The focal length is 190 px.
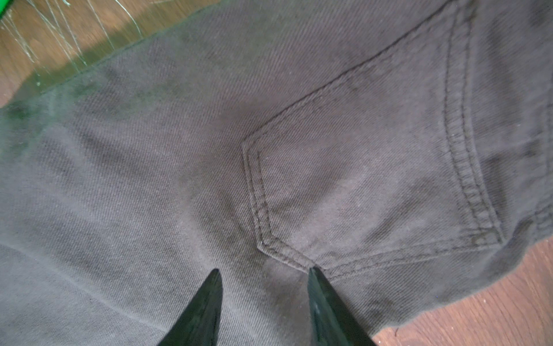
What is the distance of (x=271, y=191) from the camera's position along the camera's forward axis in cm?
12.9

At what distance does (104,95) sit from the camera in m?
0.117

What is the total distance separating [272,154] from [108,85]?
0.349ft

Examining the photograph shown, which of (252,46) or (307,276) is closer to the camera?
(252,46)

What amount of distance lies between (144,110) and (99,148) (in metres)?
0.035

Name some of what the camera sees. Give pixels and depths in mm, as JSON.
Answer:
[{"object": "back pocket", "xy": [374, 179], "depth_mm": 121}]

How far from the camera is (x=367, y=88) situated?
0.112m

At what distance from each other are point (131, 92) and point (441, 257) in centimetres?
22.0

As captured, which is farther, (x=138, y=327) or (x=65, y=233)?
(x=138, y=327)

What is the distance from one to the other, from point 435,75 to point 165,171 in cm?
16.8

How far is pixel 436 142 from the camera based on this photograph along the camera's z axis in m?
0.113

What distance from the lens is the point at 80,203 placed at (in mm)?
121

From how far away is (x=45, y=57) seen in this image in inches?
4.66

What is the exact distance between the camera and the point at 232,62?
111 millimetres

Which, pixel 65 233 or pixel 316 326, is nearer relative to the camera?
pixel 316 326

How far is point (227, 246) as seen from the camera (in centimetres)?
13.3

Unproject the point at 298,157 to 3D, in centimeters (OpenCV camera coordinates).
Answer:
(1.8, -0.8, 12.3)

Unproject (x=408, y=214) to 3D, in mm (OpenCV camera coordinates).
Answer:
(87, 25, 122)
